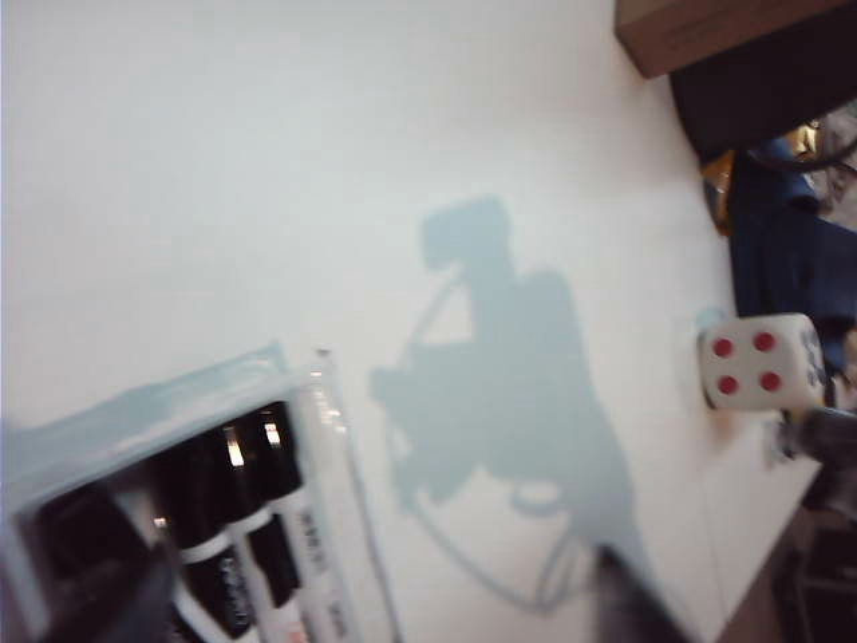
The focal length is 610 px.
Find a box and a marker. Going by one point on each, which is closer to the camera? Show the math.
Box: at (664, 34), depth ≈ 49.7 cm
Marker: at (257, 532), depth ≈ 19.6 cm
Comparison: 19.6 < 49.7
Answer: marker
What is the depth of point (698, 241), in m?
0.593
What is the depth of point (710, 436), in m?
0.556
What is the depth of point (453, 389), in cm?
30.1
